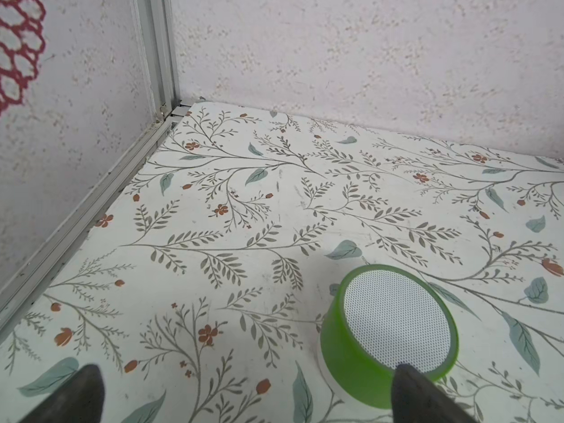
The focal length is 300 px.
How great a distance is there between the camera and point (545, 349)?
223mm

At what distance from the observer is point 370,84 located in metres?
0.408

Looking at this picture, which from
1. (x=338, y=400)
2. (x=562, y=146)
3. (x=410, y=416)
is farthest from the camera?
(x=562, y=146)

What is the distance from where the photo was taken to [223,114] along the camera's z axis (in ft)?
1.293

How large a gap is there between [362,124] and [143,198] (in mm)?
310

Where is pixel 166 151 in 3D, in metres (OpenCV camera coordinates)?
(-0.132, -0.064, 0.332)

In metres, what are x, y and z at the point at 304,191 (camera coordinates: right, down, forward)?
(0.020, -0.019, 0.308)

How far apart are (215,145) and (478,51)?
0.322 m

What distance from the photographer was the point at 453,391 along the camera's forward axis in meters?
0.197

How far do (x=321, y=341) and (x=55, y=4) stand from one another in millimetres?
351

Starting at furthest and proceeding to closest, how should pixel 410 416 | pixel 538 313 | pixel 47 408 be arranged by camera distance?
1. pixel 538 313
2. pixel 410 416
3. pixel 47 408

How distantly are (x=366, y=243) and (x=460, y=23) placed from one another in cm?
26.9

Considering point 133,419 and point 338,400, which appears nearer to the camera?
point 133,419

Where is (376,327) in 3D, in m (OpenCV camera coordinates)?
(0.046, 0.054, 0.156)

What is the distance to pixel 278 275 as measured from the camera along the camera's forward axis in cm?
23.8

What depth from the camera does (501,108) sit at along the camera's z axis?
1.340 feet

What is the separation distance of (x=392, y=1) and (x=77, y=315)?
16.52 inches

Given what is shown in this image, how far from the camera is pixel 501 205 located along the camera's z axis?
1.054 feet

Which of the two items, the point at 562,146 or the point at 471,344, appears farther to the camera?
the point at 562,146

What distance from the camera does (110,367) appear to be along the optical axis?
18.0cm

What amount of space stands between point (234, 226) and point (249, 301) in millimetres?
71

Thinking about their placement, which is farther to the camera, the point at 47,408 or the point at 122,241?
the point at 122,241

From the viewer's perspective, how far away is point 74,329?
192 mm
